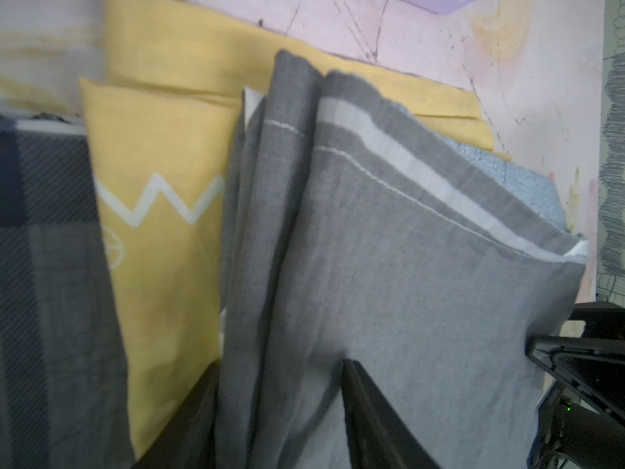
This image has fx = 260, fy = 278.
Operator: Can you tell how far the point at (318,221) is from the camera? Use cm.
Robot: ~7.9 centimetres
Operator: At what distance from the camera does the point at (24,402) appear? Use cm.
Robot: ~6.3 centimetres
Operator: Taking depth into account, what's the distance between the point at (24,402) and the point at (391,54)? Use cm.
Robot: ~20.4 centimetres
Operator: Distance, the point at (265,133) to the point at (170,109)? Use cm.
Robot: ~2.6 centimetres
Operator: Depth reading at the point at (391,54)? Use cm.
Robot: ~15.2 centimetres
